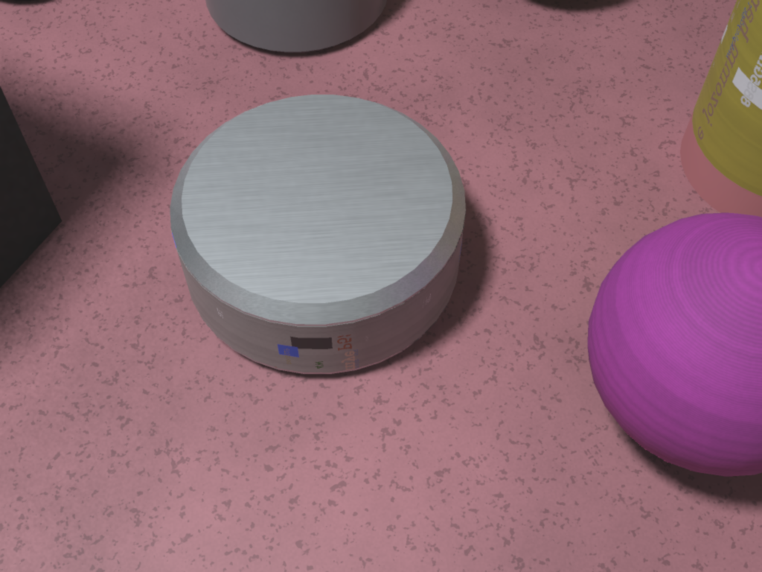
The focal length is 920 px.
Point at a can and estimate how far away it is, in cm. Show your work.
Position in the image: (319, 232)
Edges: (172, 234), (462, 234)
Size in the image = 462 − 172 = 290 px
True size ≈ 8.1 cm
Depth = focal length × true size ÷ size in the image = 920 × 8.1 ÷ 290 = 25.7 cm
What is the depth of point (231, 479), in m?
0.25
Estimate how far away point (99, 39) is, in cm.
34.8
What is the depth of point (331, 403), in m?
0.26
